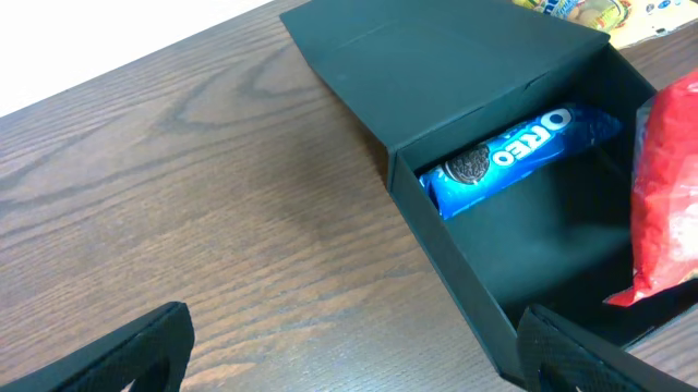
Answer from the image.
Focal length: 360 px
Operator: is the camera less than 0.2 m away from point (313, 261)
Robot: No.
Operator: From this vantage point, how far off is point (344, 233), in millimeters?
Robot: 320 mm.
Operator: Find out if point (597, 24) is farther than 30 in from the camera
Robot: No.
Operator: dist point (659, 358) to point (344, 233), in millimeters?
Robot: 269 mm.
